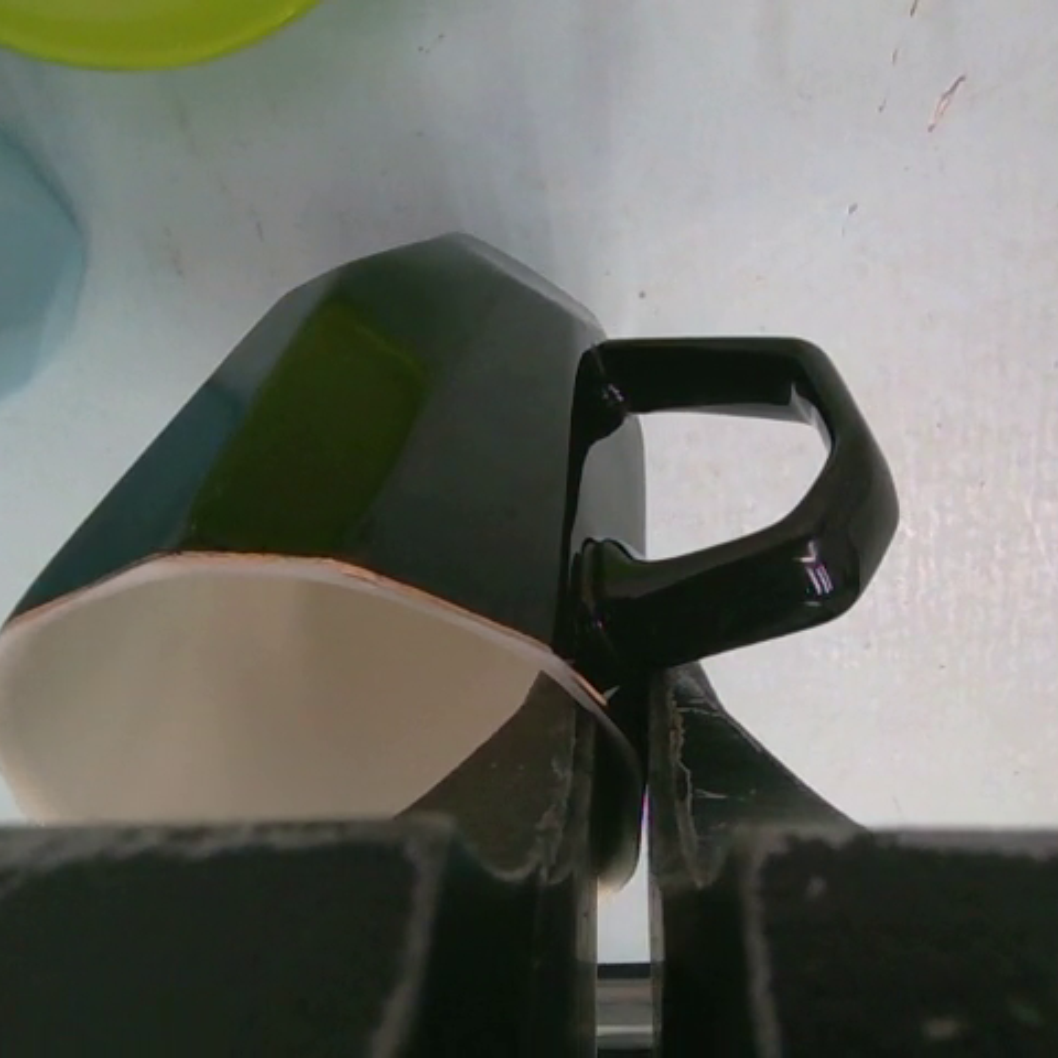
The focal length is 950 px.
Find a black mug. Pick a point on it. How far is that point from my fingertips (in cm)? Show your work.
Where the fingertips would meet: at (627, 645), depth ≈ 14.9 cm
Black mug: at (349, 571), depth ≈ 10.1 cm
Ahead = object depth − fingertip depth = 10.1 − 14.9 = -4.8 cm
Right of the fingertips ≈ -2.9 cm
Down from the fingertips ≈ -1.4 cm
Straight-line distance = √(ahead² + right² + down²) = √((-4.8)² + (-2.9)² + (-1.4)²) = 5.8 cm
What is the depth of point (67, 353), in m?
0.235
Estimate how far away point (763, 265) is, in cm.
21.1
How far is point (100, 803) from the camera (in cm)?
13.0
